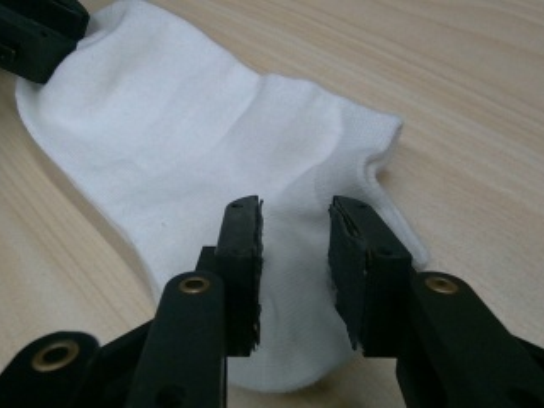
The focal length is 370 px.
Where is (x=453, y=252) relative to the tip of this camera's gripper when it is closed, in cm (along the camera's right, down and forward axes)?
(4.9, 0.8, 0.1)

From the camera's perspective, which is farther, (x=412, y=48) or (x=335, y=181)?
(x=412, y=48)

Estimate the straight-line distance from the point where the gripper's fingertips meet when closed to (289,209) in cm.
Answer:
1.0

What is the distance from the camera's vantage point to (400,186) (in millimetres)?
126

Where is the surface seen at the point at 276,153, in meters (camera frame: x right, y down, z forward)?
(0.001, -0.016, 0.118)

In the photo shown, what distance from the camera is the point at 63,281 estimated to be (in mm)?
123

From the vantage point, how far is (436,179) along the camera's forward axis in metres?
0.12

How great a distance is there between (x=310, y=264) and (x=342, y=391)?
3.3 centimetres

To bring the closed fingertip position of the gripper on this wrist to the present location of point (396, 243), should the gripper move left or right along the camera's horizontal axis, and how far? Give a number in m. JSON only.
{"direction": "right", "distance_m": 0.019}

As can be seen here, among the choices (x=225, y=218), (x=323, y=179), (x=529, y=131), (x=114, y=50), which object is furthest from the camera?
(x=114, y=50)

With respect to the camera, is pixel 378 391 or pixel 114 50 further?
pixel 114 50

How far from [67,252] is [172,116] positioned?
0.206ft

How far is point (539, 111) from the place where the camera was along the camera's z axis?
133 millimetres

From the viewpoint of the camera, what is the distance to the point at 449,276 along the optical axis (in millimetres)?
71

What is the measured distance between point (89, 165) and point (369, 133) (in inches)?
3.86

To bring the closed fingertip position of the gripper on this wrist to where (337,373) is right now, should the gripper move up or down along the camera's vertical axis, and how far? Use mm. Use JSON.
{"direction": "down", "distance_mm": 33}

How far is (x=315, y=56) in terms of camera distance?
0.523 feet

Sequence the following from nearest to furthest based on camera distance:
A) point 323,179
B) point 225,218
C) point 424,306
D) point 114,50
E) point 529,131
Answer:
point 424,306, point 225,218, point 323,179, point 529,131, point 114,50

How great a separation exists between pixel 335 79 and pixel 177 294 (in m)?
0.12

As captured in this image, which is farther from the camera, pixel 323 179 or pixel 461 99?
pixel 461 99

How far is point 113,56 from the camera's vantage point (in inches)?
5.97

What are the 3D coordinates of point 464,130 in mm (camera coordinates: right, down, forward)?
(69, -26, 133)

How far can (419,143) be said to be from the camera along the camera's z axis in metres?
0.13

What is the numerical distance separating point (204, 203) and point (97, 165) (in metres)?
0.05

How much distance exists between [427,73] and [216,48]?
88 mm

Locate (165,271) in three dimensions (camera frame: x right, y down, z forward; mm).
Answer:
(-28, 18, 98)

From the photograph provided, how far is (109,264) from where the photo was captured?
124 millimetres
